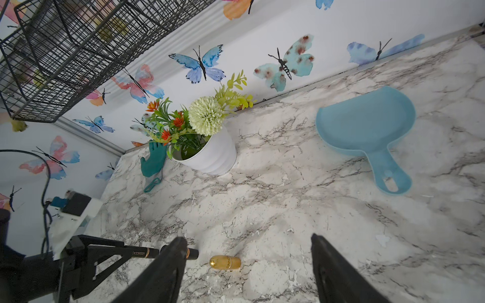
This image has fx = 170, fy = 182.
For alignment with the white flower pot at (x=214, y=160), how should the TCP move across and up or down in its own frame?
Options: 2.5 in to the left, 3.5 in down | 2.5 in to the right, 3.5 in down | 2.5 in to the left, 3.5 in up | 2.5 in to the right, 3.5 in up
2.5 in to the left, 3.5 in down

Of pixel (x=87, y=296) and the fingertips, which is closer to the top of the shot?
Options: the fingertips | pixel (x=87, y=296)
the fingertips

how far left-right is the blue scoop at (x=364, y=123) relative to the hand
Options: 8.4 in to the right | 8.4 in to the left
8.4 in to the right

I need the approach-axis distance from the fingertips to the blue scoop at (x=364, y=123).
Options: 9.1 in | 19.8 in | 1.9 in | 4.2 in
9.1 in

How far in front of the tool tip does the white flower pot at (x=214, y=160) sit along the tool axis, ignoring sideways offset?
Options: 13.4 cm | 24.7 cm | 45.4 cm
24.7 cm

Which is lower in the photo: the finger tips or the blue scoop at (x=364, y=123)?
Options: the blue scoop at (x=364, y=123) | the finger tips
the finger tips

